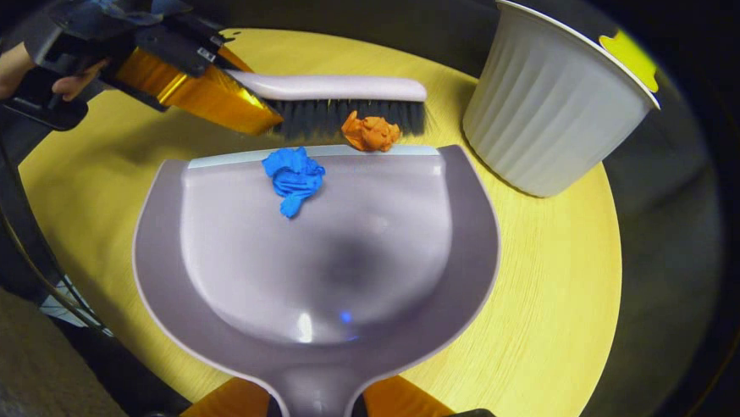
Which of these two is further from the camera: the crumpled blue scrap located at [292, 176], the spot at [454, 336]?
crumpled blue scrap located at [292, 176]
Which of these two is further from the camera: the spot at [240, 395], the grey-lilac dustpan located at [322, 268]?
grey-lilac dustpan located at [322, 268]
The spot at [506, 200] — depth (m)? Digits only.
0.253
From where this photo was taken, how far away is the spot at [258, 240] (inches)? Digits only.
6.4
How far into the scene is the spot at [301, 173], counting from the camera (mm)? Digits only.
169
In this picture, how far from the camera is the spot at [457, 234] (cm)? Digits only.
17.5
